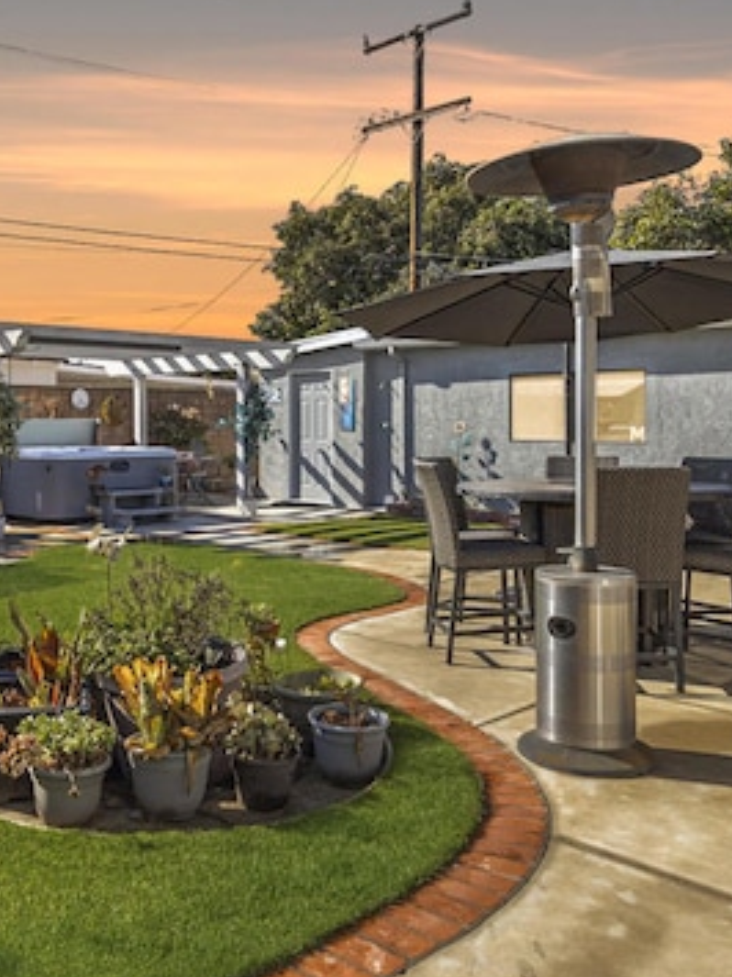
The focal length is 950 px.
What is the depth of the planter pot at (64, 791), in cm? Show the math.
Opposite edges: (29, 770), (107, 770)
Actual size ≈ 25.7 cm
Size in the image = 107 - 29 = 78 px
Distance from the camera = focal length * actual size / size in the image = 950 * 25.7 / 78 = 313.0 cm
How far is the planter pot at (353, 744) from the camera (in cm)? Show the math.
Opposite edges: (349, 705), (349, 786)
Actual size ≈ 30.0 cm
Size in the image = 786 - 705 = 81 px
Distance from the camera = focal length * actual size / size in the image = 950 * 30.0 / 81 = 351.9 cm
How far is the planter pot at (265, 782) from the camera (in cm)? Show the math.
Opposite edges: (233, 770), (298, 770)
Actual size ≈ 22.4 cm
Size in the image = 298 - 233 = 65 px
Distance from the camera = focal length * actual size / size in the image = 950 * 22.4 / 65 = 327.4 cm
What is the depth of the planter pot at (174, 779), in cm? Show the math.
Opposite edges: (130, 780), (209, 780)
Actual size ≈ 26.5 cm
Size in the image = 209 - 130 = 79 px
Distance from the camera = focal length * actual size / size in the image = 950 * 26.5 / 79 = 318.7 cm
